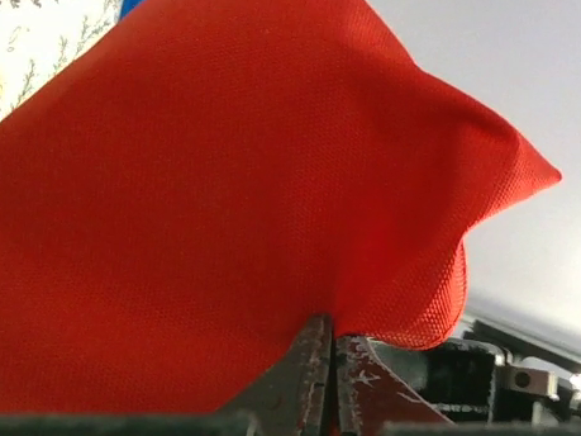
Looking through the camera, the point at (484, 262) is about 936 millimeters away.
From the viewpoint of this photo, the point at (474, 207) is 138 millimeters away.
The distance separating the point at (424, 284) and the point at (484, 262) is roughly 863 millimeters.
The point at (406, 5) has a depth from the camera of 698 millimeters.
